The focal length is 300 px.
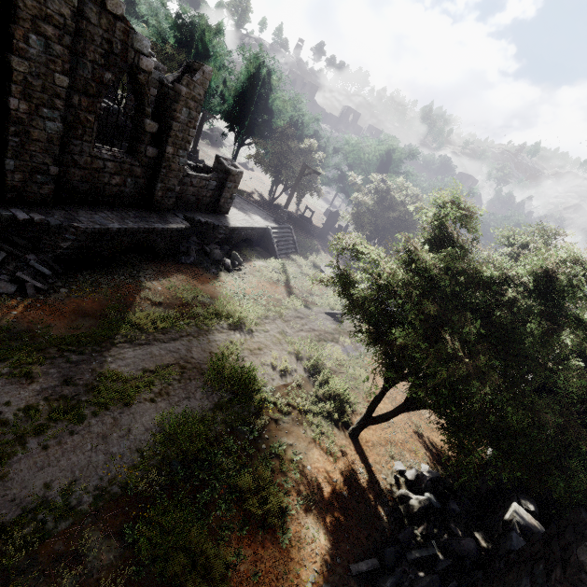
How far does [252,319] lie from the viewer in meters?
12.8

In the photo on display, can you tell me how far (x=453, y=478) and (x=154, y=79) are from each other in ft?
83.0

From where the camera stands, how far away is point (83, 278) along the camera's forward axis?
10.0 metres

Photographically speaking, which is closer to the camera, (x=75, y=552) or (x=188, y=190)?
(x=75, y=552)

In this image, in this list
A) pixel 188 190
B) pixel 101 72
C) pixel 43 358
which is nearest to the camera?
pixel 43 358

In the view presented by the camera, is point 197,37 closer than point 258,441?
No

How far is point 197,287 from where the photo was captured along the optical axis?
1287cm

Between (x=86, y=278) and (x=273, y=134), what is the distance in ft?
94.3

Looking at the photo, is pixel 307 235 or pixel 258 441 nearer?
pixel 258 441

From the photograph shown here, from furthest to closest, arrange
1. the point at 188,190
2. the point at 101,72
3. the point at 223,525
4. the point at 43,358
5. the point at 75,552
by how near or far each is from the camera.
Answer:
the point at 188,190, the point at 101,72, the point at 43,358, the point at 223,525, the point at 75,552

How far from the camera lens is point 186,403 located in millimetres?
7641

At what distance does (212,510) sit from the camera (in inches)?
236

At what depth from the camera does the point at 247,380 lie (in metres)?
8.72

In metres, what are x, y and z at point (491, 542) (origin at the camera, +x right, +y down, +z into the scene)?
(5.03, 6.33, 7.65)

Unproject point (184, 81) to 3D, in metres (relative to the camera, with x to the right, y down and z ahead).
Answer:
(-4.30, -8.34, 11.70)

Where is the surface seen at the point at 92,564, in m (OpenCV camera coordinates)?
(-3.07, 4.14, 4.58)

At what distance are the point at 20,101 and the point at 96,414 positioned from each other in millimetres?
8637

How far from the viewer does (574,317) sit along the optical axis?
6.71 meters

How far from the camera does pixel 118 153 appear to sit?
1167 centimetres

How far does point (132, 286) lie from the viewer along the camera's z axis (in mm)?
10947

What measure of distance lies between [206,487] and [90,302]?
6.60m

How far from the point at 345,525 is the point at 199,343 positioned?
644 cm

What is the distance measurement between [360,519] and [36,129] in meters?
13.9
